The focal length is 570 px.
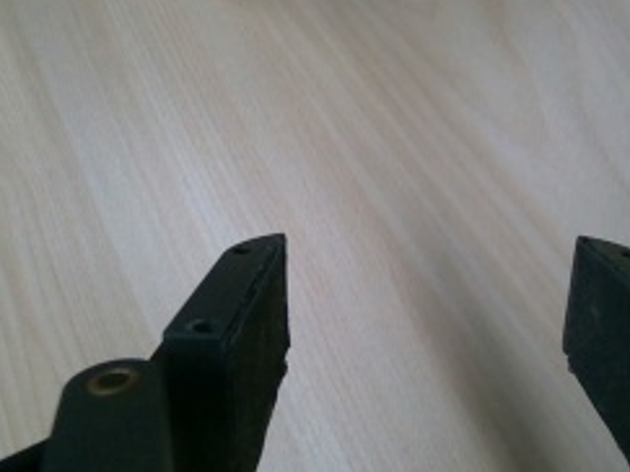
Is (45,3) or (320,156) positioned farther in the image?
(45,3)

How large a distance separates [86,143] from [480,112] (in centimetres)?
13.5

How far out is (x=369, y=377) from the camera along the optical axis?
16.0cm

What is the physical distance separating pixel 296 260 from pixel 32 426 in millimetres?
100

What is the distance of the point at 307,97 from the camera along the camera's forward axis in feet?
0.607

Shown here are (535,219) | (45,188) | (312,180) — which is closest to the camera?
(535,219)

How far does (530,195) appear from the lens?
0.517 feet

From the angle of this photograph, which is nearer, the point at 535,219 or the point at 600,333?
the point at 600,333

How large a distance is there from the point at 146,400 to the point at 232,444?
1.4cm

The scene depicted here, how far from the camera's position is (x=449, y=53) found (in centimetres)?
17.4

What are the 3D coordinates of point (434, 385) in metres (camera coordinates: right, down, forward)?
(0.033, 0.041, 0.154)

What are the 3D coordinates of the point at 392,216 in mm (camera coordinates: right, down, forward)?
(24, -6, 168)

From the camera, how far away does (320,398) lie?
16.3cm

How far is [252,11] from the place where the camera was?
0.198m

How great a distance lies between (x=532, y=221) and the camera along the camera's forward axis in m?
0.156

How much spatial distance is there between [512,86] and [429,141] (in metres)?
0.030

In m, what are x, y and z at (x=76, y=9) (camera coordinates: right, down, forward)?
(-0.089, -0.086, 0.221)

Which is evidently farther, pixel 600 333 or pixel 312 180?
pixel 312 180

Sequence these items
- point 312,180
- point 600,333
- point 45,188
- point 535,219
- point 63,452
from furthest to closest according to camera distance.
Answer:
point 45,188 → point 312,180 → point 535,219 → point 600,333 → point 63,452

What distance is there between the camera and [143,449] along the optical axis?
0.059 meters

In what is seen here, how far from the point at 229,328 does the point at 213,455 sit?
0.017 meters

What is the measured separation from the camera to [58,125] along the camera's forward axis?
211mm

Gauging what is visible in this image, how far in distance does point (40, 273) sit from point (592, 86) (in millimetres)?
187
